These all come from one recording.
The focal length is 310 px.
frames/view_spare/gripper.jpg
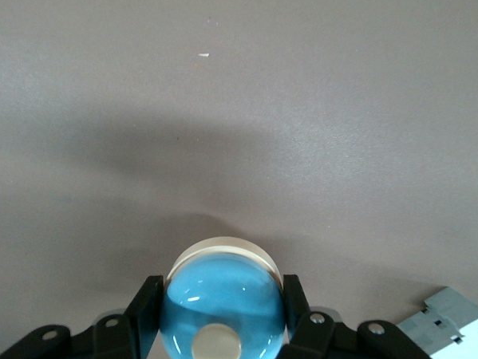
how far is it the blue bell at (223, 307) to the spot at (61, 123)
about 159 millimeters
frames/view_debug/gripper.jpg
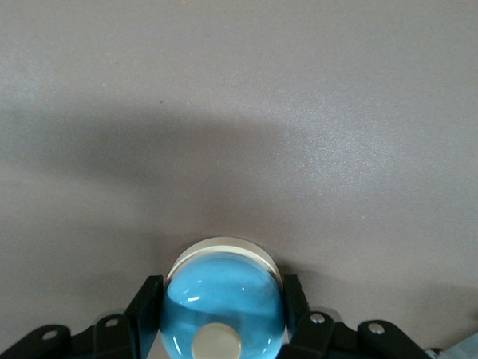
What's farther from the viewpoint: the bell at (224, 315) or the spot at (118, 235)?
the spot at (118, 235)
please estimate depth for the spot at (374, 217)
about 155 millimeters
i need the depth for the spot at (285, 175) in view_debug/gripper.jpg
about 153 millimeters
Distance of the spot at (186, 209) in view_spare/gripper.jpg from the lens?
about 206 millimeters
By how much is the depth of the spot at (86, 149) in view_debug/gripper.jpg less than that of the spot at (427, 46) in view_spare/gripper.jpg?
41 millimeters
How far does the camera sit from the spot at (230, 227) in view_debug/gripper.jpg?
about 156 millimeters
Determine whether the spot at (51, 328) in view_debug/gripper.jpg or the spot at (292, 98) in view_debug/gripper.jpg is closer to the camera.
the spot at (51, 328) in view_debug/gripper.jpg
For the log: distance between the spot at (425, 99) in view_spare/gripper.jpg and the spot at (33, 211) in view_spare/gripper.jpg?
about 269 millimeters
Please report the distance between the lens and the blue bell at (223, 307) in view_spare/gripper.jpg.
about 126 millimeters
